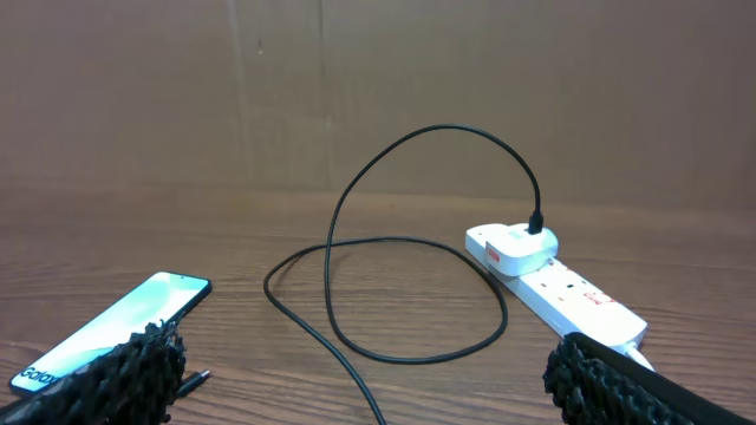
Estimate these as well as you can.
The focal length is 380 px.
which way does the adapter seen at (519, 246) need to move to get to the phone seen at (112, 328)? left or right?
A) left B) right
A
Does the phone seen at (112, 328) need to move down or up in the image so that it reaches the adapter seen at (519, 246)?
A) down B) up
B
